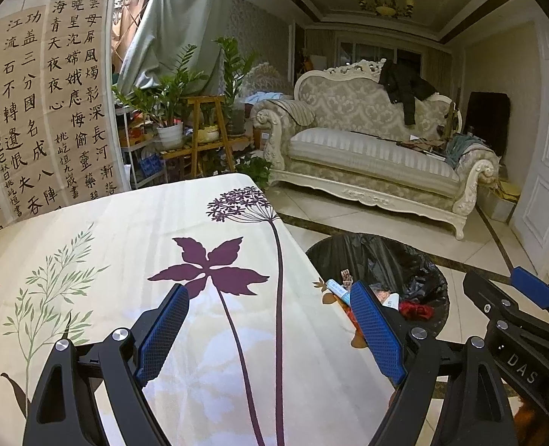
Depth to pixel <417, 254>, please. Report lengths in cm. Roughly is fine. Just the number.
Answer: 39
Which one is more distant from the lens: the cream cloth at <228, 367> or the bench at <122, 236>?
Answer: bench
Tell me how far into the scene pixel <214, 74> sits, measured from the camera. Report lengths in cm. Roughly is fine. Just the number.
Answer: 144
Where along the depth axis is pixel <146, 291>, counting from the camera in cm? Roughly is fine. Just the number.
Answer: 22
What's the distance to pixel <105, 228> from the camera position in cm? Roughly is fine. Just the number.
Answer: 32
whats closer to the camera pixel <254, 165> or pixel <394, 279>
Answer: pixel <394, 279>
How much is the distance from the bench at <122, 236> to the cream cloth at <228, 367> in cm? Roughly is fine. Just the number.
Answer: 26
